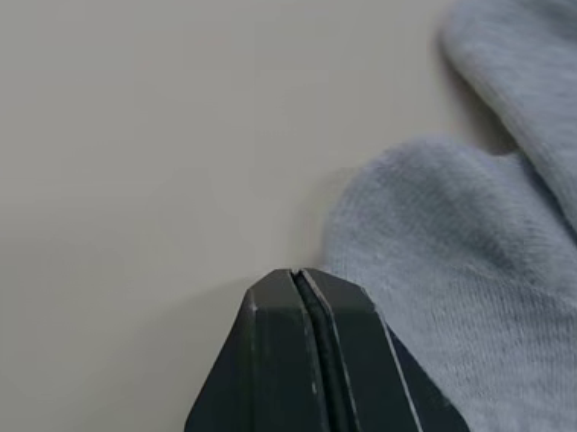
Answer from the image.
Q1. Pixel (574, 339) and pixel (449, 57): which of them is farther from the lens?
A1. pixel (449, 57)

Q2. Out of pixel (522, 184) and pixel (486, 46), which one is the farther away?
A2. pixel (486, 46)

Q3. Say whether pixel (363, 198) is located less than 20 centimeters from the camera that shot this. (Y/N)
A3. Y

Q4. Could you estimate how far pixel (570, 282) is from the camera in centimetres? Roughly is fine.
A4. 10

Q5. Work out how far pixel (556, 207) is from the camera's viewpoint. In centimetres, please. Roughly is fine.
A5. 12

